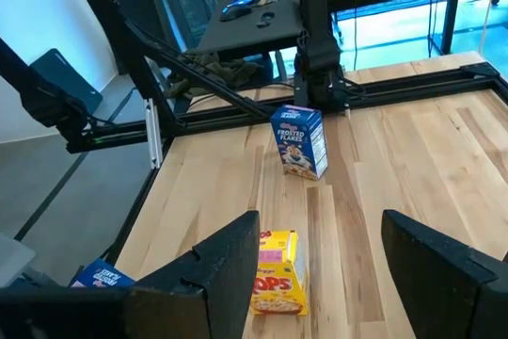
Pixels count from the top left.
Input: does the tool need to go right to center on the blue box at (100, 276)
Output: No
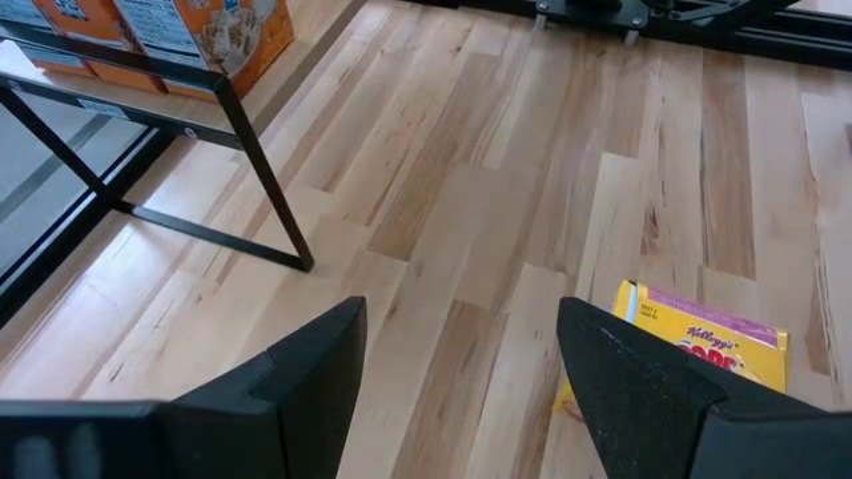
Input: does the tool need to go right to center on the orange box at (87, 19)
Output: No
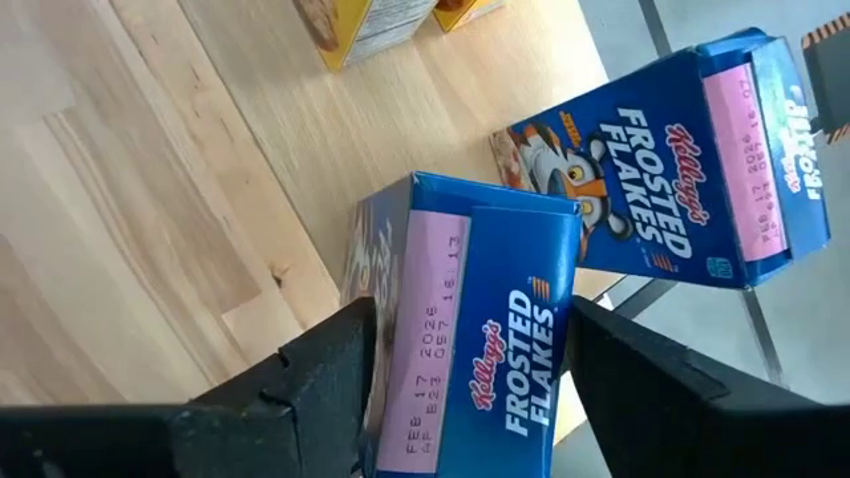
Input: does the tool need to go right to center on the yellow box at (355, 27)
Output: No
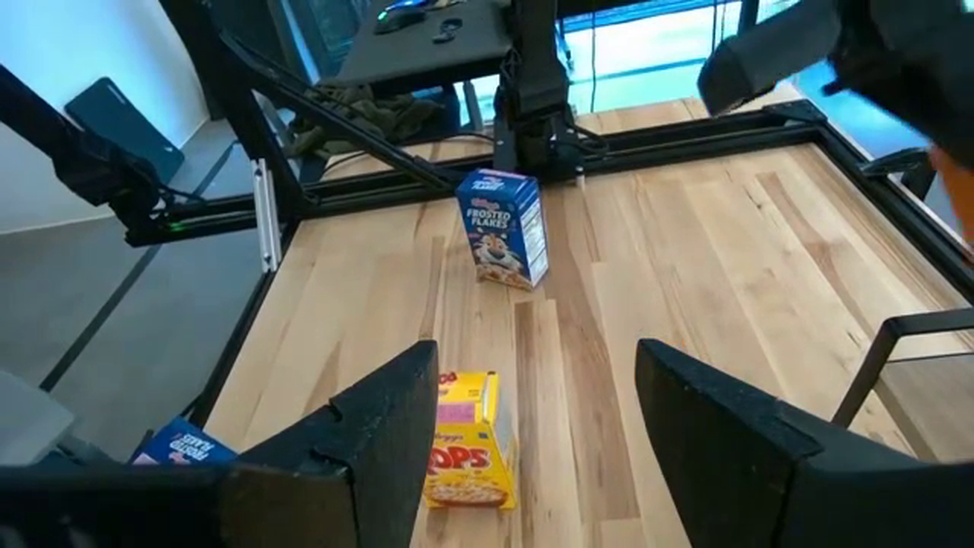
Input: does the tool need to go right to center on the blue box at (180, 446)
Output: No
